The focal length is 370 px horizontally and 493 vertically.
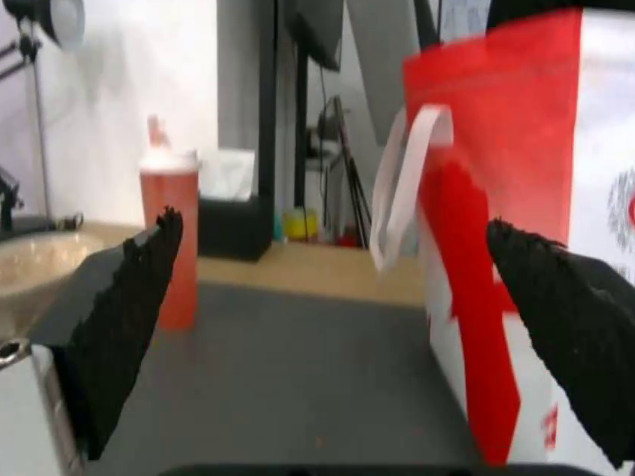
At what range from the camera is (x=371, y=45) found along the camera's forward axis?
188.5 cm

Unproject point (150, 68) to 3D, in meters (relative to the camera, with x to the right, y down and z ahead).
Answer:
(-0.429, -0.327, 0.911)

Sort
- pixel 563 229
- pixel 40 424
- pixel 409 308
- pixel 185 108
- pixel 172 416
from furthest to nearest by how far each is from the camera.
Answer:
1. pixel 185 108
2. pixel 409 308
3. pixel 172 416
4. pixel 563 229
5. pixel 40 424

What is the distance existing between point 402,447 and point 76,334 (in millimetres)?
342

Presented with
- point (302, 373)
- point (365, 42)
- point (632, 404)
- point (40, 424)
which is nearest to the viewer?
point (40, 424)

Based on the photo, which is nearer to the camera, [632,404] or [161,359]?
[632,404]

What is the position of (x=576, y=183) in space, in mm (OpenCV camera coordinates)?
(165, -26, 237)

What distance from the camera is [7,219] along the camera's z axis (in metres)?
0.831

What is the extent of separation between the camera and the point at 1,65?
2.976 feet

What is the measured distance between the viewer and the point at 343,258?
0.818 meters

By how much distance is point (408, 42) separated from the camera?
65.15 inches

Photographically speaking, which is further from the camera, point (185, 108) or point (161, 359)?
point (185, 108)

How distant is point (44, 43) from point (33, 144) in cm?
20.7

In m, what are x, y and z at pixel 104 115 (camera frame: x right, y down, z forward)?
(-0.573, -0.248, 0.952)

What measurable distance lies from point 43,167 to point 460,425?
3.754 ft

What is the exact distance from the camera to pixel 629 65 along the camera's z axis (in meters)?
0.231

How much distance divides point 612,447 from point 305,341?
17.42 inches

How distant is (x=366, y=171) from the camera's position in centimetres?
291.3

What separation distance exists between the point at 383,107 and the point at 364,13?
1.287ft

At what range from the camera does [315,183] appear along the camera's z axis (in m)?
1.938

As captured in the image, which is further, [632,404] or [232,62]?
[232,62]

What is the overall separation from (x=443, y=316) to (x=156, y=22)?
88.3 cm

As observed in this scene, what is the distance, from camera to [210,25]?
0.870m
